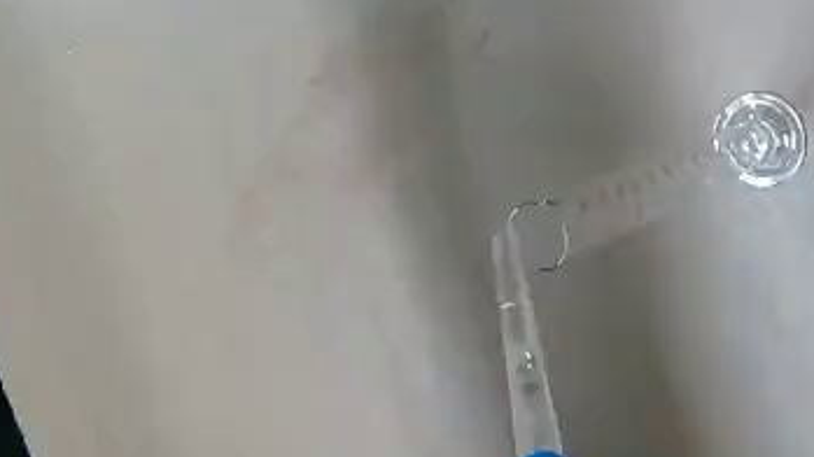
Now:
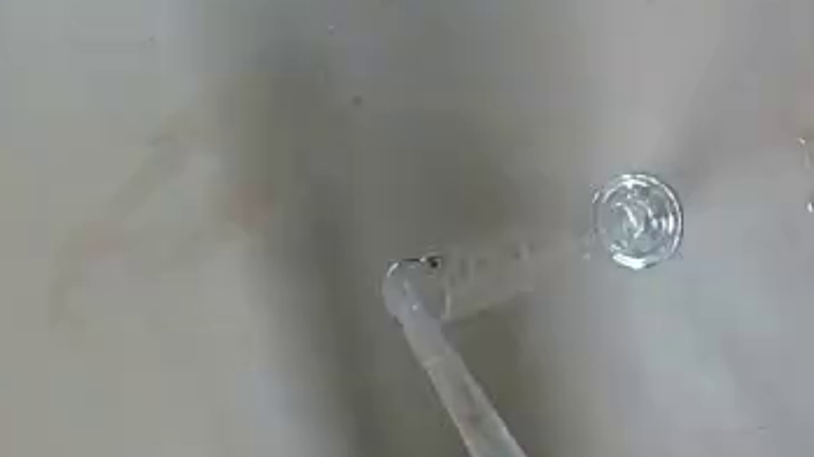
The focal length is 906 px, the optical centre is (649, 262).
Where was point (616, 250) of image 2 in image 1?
[742, 170]
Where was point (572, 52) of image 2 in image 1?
out of view
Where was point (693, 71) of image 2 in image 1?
out of view
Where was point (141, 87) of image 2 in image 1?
[292, 32]
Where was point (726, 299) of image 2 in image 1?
out of view
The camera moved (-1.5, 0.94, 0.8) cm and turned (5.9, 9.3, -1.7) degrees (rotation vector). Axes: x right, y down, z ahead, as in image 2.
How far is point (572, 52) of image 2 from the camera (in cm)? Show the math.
Same point in image 1: out of view, so can't triangulate
Depth ≈ 56.7 cm
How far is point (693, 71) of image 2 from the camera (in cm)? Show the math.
Same point in image 1: out of view, so can't triangulate
Depth ≈ 54.2 cm
